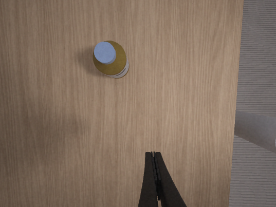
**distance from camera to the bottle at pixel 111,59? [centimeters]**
21.9 cm.

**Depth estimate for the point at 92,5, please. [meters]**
0.325 m.

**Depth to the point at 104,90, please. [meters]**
0.339 m.

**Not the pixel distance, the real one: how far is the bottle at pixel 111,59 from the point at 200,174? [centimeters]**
33.7 cm.

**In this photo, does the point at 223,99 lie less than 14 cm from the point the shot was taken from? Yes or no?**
No.

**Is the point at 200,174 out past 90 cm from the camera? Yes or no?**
No.

